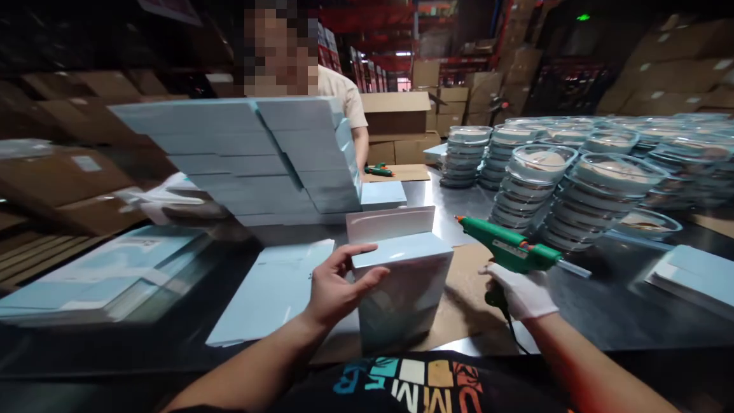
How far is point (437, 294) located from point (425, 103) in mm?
2120

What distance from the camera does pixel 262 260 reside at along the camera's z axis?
622mm

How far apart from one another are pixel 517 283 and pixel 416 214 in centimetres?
19.3

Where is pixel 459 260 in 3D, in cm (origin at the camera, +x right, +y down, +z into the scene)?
(24.8, 19.2, 49.6)

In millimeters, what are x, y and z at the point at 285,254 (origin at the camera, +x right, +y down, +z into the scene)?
(-227, 182, 622)

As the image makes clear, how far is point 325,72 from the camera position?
0.853 meters

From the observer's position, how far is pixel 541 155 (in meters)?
0.414

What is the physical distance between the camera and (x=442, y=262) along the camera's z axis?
26.4 cm

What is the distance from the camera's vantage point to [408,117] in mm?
2018

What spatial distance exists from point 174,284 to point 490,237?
800 mm

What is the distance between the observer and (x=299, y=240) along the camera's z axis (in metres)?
0.902

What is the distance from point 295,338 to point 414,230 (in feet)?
0.742

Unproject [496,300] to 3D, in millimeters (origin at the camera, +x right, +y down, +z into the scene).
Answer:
(207, 202, 282)

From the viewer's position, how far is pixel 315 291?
252 mm

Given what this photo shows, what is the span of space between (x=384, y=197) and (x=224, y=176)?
0.425 m

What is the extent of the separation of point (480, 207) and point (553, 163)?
0.419 m

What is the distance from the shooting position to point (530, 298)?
0.744ft

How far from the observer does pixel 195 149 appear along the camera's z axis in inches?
22.37
